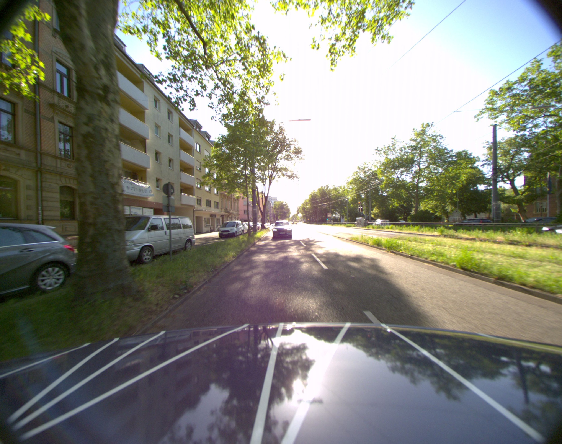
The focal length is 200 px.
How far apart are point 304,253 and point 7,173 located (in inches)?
579

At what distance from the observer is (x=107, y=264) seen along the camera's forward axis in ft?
9.95

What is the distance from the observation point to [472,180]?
3991 cm

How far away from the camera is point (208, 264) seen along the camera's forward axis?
6933 millimetres

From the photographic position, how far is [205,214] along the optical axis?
3209 cm

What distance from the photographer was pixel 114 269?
124 inches

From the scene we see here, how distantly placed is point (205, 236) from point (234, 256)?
1744 centimetres

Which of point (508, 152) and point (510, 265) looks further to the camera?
point (508, 152)

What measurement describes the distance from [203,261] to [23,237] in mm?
4246

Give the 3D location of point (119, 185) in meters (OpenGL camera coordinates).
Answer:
(-12.59, 2.96, -15.25)

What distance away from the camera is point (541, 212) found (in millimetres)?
45454

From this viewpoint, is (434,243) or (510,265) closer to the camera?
(510,265)

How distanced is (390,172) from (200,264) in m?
41.4

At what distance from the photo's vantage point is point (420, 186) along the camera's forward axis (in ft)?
113

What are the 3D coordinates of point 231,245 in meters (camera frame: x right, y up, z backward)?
(-2.94, -1.25, -11.42)

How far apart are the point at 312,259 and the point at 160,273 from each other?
5.57m

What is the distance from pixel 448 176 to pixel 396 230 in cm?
2229

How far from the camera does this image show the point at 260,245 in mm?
14283

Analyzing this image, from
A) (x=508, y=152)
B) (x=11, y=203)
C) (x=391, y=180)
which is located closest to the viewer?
(x=11, y=203)

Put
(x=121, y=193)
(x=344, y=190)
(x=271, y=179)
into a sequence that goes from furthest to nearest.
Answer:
(x=344, y=190)
(x=271, y=179)
(x=121, y=193)

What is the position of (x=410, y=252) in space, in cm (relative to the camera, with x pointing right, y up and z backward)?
(511, -112, -786)

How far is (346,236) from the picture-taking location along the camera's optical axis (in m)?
17.4

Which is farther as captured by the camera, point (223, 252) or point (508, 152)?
point (508, 152)
